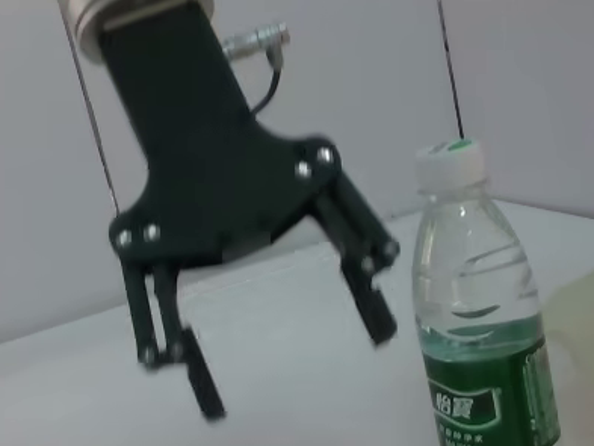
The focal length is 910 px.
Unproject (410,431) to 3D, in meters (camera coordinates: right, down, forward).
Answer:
(0.068, 0.125, 0.550)

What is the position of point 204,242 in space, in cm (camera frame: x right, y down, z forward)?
(-3.7, 0.8, 36.7)

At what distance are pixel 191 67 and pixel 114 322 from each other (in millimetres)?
565

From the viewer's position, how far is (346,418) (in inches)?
23.17

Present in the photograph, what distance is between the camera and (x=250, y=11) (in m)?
0.97

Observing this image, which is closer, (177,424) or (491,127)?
(177,424)

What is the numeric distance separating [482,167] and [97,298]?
0.62 m

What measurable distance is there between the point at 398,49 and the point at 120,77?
0.70 meters

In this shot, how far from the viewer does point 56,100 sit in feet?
3.01

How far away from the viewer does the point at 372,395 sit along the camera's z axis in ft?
2.02

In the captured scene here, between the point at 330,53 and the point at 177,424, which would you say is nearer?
the point at 177,424

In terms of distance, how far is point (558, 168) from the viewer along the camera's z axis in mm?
949

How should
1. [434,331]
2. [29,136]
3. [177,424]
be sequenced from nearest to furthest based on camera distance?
[434,331], [177,424], [29,136]

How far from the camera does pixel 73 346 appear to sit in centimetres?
85.7

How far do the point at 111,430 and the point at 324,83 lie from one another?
50.2 cm

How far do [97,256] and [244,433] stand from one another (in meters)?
0.41

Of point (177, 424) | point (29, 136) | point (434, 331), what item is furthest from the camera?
point (29, 136)

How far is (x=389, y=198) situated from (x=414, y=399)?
49.9 centimetres

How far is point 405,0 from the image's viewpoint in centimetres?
103.3

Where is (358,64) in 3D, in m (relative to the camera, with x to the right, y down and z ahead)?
(0.070, -0.178, 1.027)

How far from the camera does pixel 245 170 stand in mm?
370

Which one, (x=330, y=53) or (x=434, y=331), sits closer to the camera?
(x=434, y=331)

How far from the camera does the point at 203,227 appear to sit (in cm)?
36.8
